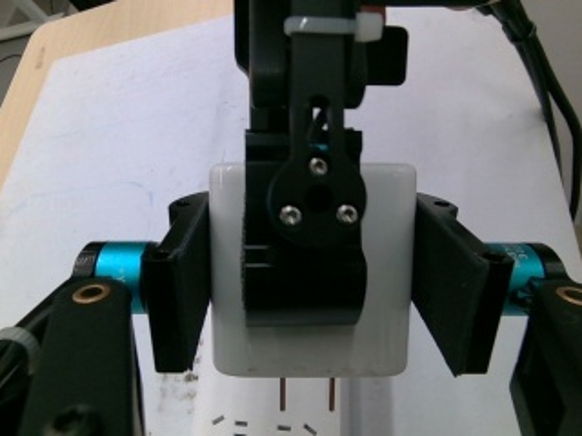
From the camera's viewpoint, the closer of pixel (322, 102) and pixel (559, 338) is pixel (559, 338).
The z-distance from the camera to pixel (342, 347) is 9.6cm.
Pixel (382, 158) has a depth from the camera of 29.7cm.
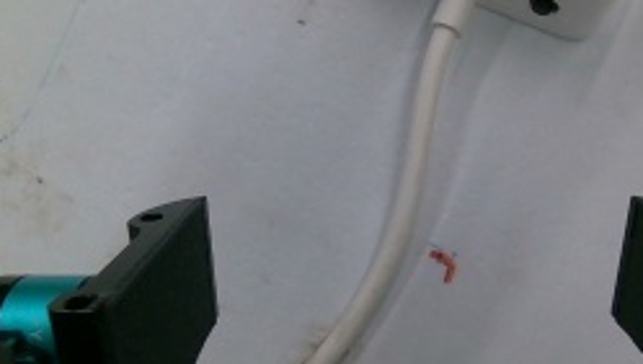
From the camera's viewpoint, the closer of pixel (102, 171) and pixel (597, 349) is pixel (597, 349).
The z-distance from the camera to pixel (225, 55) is 19.7cm.
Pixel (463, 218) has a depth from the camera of 17.7cm.
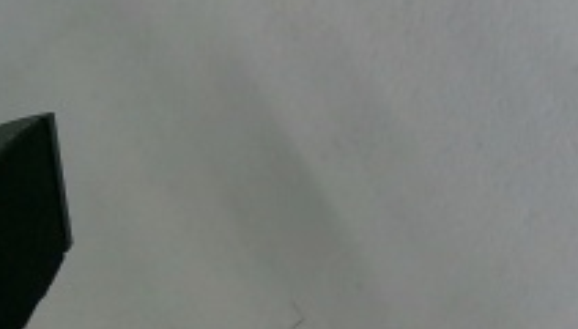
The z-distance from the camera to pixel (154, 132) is 17.8cm.
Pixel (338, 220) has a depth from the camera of 18.3cm.
